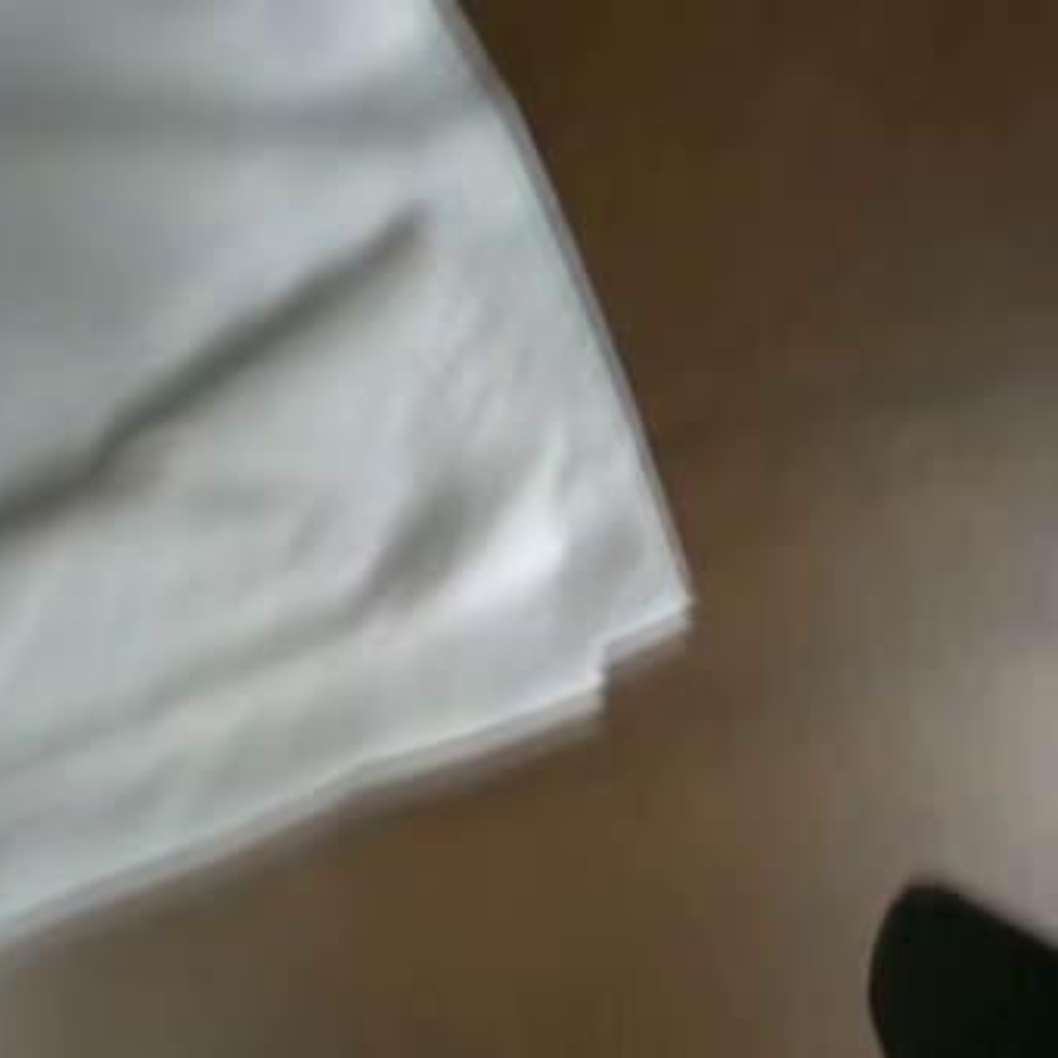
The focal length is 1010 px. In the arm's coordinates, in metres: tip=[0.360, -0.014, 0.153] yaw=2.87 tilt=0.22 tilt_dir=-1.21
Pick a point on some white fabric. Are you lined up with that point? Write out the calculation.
White fabric: at (35, 494)
Spot straight below the gripper: (495, 536)
Error right in the picture: about -0.121 m
Error up in the picture: about 0.008 m
Picture right, in the arm's axes = (cos(yaw), sin(yaw)) = (cos(2.87), sin(2.87)) = (-0.963, 0.268)
Picture up, in the arm's axes = (-sin(yaw), cos(yaw)) = (-0.268, -0.963)
Move = error right * picture right + error up * picture up = -0.121 * (-0.963, 0.268) + 0.008 * (-0.268, -0.963) = (0.114, -0.040) m
Goal = tip + move = (0.360, -0.014) + (0.114, -0.040) = (0.474, -0.054) m
Length of the move = sqrt(0.114^2 + (-0.040)^2) = 0.121 m
Lined up (within 0.02 m)? 0.121 >= 0.02, so no
